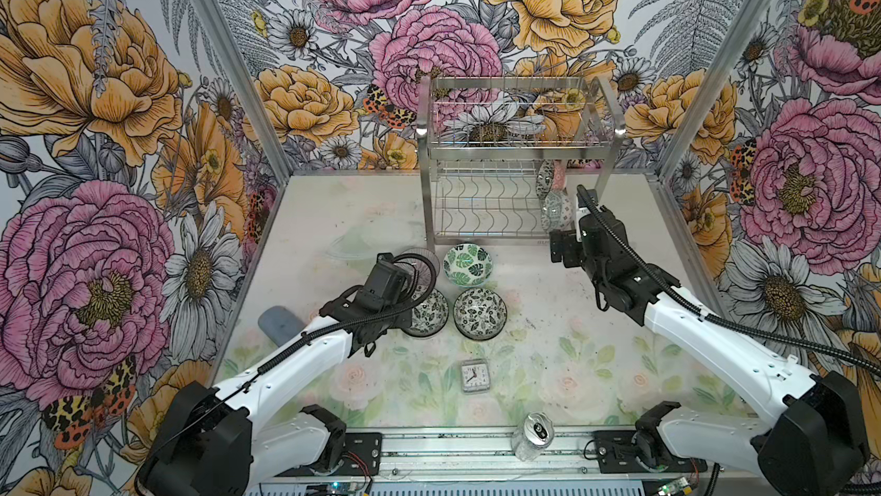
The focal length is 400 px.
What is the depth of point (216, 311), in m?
0.919
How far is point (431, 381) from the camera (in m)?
0.839
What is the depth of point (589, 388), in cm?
83.3
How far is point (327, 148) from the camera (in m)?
1.198
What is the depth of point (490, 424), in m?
0.792
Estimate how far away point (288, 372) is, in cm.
48.9
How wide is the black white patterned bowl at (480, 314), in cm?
12.1
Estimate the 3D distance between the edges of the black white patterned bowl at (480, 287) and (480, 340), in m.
0.114
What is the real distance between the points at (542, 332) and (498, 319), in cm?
11.9
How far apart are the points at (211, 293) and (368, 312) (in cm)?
50.4
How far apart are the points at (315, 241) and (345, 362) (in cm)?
34.2
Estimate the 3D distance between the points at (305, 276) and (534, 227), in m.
0.596
